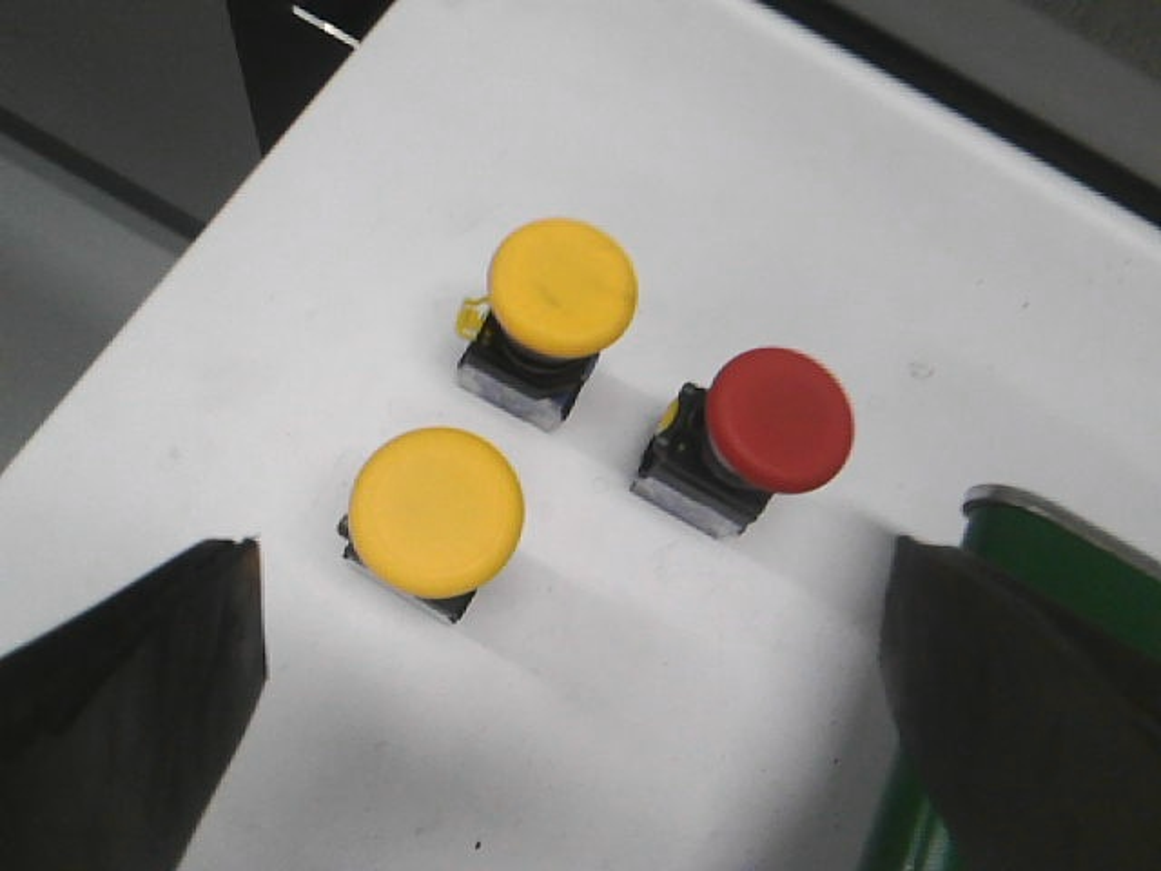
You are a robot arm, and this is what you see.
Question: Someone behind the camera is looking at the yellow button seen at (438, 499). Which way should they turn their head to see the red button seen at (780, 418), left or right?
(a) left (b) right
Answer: b

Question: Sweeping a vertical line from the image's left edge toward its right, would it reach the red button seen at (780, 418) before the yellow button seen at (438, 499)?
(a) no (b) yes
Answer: a

